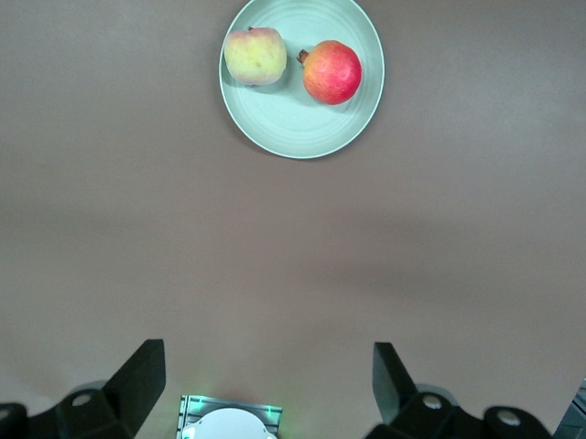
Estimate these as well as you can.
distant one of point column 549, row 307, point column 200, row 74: point column 549, row 307
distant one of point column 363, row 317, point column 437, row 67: point column 363, row 317
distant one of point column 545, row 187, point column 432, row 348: point column 432, row 348
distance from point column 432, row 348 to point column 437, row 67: 19 inches
